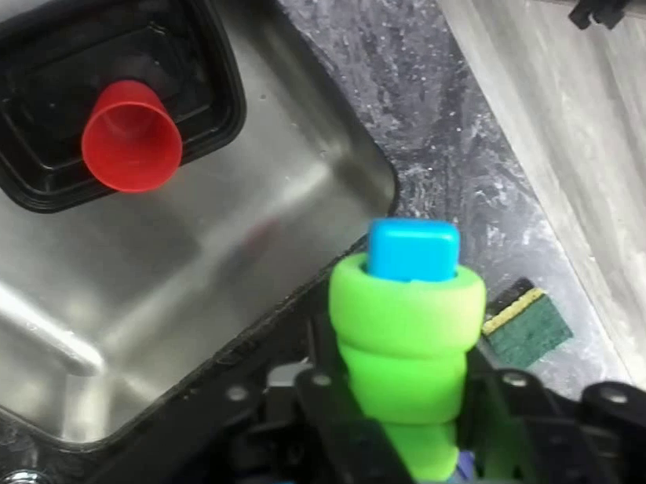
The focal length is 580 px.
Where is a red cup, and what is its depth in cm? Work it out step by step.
Position in the image: (133, 146)
Edges: (87, 165), (167, 114)
Size in pixels = √((167 − 87)² + (165 − 114)²) = 95 px
Real size ≈ 7.8 cm
Distance = focal length × real size / size in pixels = 580 × 7.8 / 95 = 47.6 cm
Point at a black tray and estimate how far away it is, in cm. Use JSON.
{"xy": [24, 75], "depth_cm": 48.3}
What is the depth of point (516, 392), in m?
0.124
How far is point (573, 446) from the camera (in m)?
0.097
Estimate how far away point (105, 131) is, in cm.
47.7
